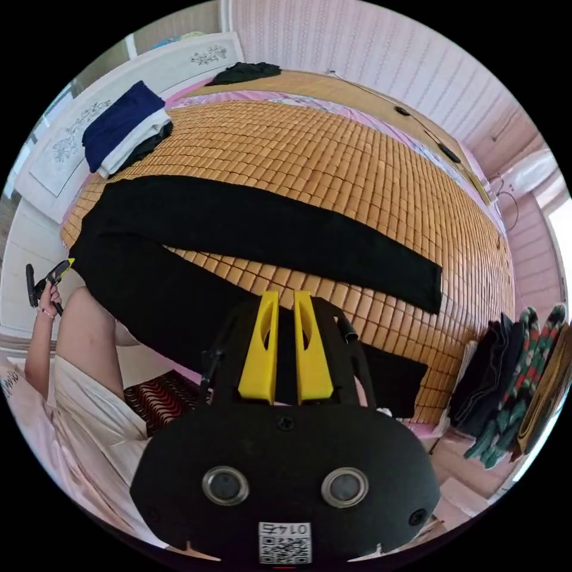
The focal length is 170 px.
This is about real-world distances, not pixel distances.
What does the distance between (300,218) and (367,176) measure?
0.209 metres

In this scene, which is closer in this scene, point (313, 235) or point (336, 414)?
point (336, 414)

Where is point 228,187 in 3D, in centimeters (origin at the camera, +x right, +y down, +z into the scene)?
(-11.0, -19.3, 27.0)

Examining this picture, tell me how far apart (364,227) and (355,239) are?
34 mm

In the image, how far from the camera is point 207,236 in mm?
251

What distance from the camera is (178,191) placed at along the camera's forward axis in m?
0.270

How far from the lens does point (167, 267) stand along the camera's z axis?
0.251 m

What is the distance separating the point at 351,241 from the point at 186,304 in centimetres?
27.9

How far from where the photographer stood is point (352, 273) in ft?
0.793

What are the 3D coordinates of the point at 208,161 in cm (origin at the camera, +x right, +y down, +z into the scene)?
(-17.8, -29.3, 28.9)

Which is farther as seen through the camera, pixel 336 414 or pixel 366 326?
pixel 366 326

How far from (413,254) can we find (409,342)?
0.514 ft

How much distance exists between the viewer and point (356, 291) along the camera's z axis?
240mm

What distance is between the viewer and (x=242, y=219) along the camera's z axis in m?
0.256

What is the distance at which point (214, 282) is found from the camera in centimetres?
24.5

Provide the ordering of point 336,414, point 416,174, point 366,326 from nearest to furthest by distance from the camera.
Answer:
point 336,414, point 366,326, point 416,174

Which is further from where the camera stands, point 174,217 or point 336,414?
point 174,217

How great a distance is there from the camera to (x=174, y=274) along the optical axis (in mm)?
248

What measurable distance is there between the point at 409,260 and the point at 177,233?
0.412 meters

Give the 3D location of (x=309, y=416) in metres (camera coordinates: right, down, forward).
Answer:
(0.007, 0.040, 0.045)

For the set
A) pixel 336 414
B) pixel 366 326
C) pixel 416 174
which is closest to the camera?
pixel 336 414

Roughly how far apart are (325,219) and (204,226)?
0.669ft

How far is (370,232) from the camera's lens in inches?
10.02
